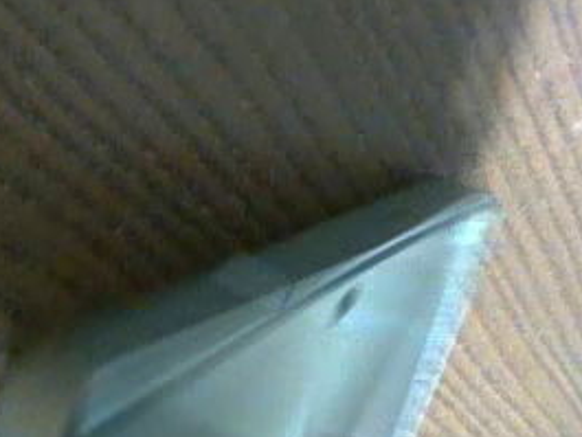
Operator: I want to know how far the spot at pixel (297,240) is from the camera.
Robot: 9.8 centimeters
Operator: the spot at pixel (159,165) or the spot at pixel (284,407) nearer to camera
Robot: the spot at pixel (159,165)
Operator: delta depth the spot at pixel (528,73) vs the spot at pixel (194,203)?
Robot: 2.6 centimeters
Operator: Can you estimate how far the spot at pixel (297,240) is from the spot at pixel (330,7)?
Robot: 3.0 centimeters
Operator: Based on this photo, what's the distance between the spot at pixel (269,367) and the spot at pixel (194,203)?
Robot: 2.7 centimeters
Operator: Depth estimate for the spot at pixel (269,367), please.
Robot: 9.8 centimeters
